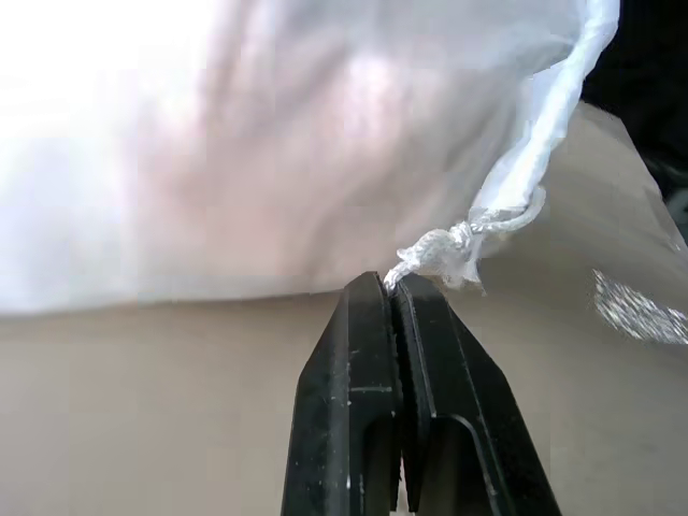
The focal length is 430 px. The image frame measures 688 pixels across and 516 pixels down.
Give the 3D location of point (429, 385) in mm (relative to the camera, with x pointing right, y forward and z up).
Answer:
(12, 61, -18)

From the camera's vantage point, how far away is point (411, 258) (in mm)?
96

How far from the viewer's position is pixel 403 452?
0.065 meters

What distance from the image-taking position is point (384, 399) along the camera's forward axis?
0.059 m

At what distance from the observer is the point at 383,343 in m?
0.068

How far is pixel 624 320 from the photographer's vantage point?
0.276m

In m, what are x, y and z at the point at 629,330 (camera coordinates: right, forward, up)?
(0.185, 0.270, -0.047)

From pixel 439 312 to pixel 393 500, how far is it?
0.102ft

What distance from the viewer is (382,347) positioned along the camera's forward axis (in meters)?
0.067

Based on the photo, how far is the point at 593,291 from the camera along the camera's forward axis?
0.286 meters

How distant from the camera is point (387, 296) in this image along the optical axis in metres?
0.084

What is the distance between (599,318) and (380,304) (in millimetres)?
250

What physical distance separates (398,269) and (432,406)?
0.128 feet
